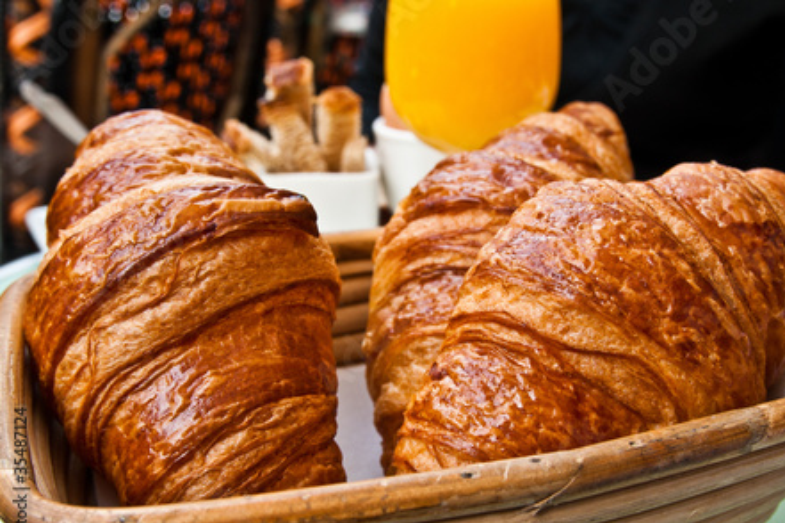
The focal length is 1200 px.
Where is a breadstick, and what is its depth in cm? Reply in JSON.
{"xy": [337, 123], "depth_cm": 55.2}
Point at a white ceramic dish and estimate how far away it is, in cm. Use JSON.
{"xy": [337, 194], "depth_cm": 54.4}
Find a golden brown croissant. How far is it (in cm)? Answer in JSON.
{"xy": [615, 317], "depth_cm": 36.3}
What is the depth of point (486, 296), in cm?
37.1
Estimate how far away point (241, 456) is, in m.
0.368
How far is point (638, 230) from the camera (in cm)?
36.7
